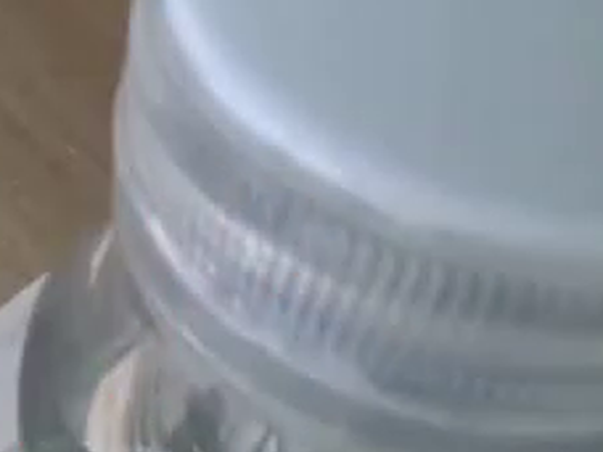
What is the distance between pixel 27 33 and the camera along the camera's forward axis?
0.31 metres

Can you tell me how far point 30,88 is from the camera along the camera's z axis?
0.963ft

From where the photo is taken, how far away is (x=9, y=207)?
26.0 cm

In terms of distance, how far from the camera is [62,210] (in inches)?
10.32

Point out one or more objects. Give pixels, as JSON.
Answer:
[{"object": "white cap", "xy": [485, 109]}]

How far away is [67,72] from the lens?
0.990 feet

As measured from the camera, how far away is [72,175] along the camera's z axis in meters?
0.27
